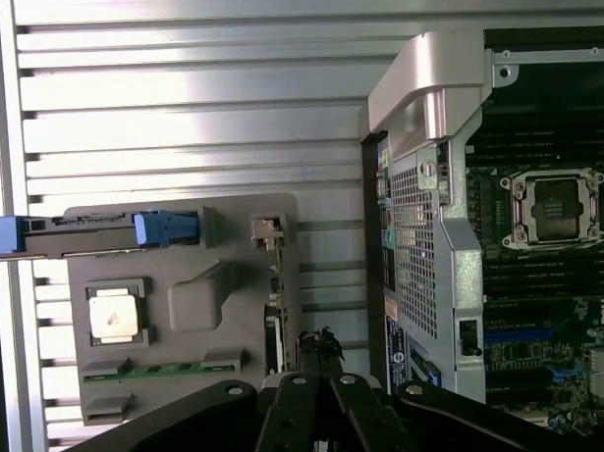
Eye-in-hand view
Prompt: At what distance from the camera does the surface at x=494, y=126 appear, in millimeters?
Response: About 359 millimeters.

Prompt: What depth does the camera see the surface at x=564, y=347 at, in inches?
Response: About 14.5 inches.

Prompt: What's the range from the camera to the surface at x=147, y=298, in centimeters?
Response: About 36.5 centimeters.

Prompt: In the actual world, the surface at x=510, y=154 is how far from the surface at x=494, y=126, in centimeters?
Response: About 3.0 centimeters.

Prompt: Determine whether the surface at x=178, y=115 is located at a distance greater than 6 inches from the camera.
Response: Yes.

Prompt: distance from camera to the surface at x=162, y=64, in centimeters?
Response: About 37.0 centimeters.

